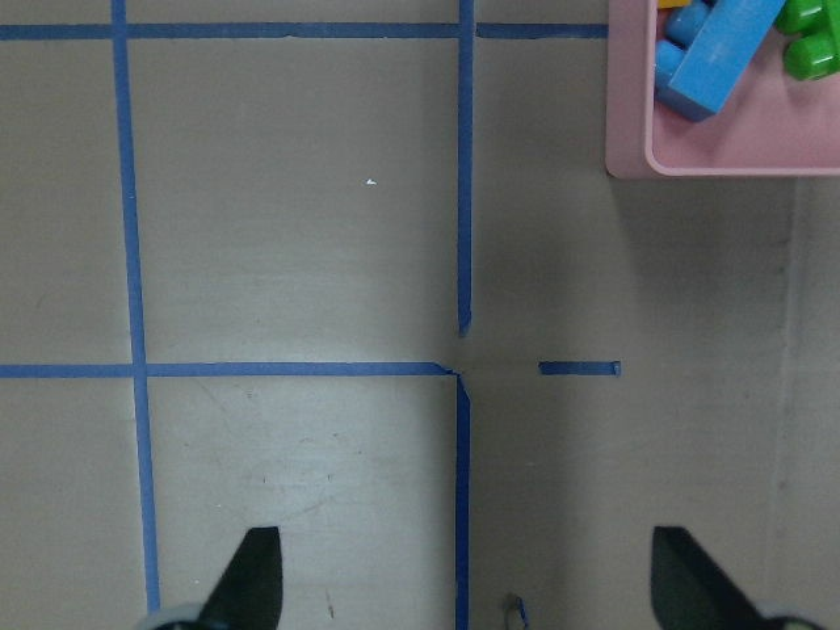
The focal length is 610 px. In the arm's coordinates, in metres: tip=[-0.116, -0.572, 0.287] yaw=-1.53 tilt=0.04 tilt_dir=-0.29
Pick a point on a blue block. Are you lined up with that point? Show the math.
Blue block: at (706, 51)
Spot straight below the gripper: (438, 364)
Gap right in the picture ~ 0.174 m
Gap up in the picture ~ 0.207 m
Picture right, in the arm's axes = (cos(yaw), sin(yaw)) = (cos(-1.53), sin(-1.53)) = (0.041, -0.999)
Picture up, in the arm's axes = (-sin(yaw), cos(yaw)) = (0.999, 0.041)
Move = gap right * picture right + gap up * picture up = 0.174 * (0.041, -0.999) + 0.207 * (0.999, 0.041) = (0.214, -0.165) m
Target = tip + move = (-0.116, -0.572) + (0.214, -0.165) = (0.098, -0.737) m
Distance to move = sqrt(0.214**2 + (-0.165)**2) = 0.270 m
Lined up (within 0.02 m)? 0.270 >= 0.02, so no
